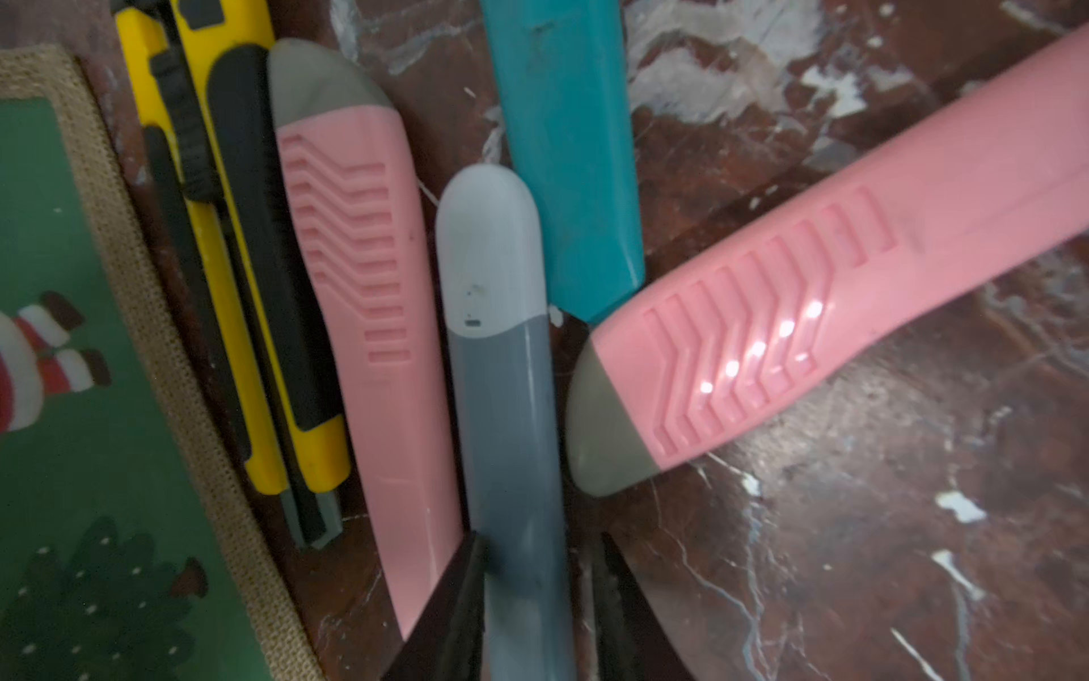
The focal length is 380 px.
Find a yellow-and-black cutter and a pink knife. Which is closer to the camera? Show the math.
Yellow-and-black cutter: at (194, 46), depth ~ 9.0 cm
Pink knife: at (970, 194), depth ~ 6.4 cm
Depths: 6.4 < 9.0
Closer to the camera: pink knife
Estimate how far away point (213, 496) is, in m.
0.127
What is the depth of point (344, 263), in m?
0.093
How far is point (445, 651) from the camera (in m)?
0.062
